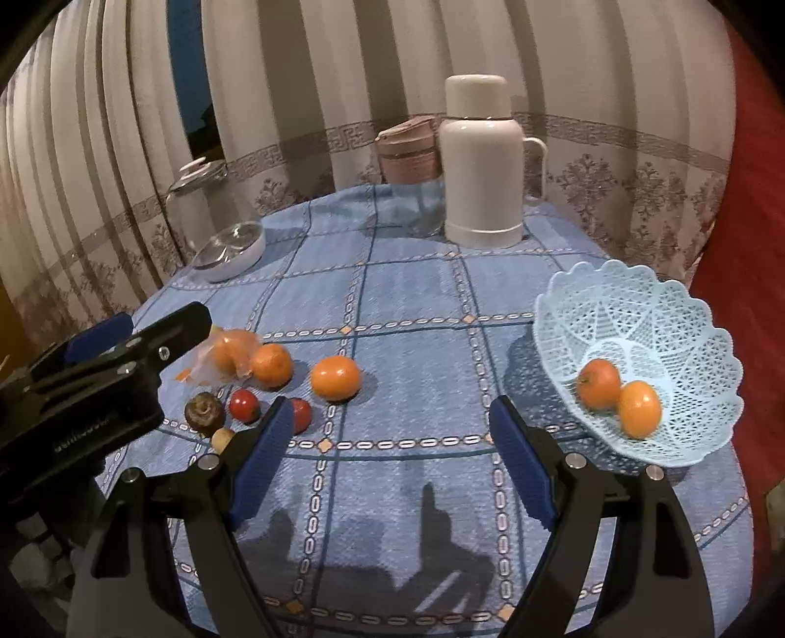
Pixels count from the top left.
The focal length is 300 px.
Question: With respect to the camera, is the smooth orange fruit @ 598,386 moved farther or closer when it's brought to the white jug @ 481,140?
Answer: Farther.

Question: Hey, can you tell me if the small orange @ 336,380 is wider than 1 inch?
Answer: Yes.

Question: Determine if the small orange @ 336,380 sits right or left of the white jug in the picture.
Answer: Left.

Question: Measured against the smooth orange fruit @ 598,386, does the small orange @ 336,380 sit left or right in the frame?
Answer: Left.

Question: To reach the white jug, which vertical direction in the picture must the small orange @ 336,380 travel?
Answer: Up.

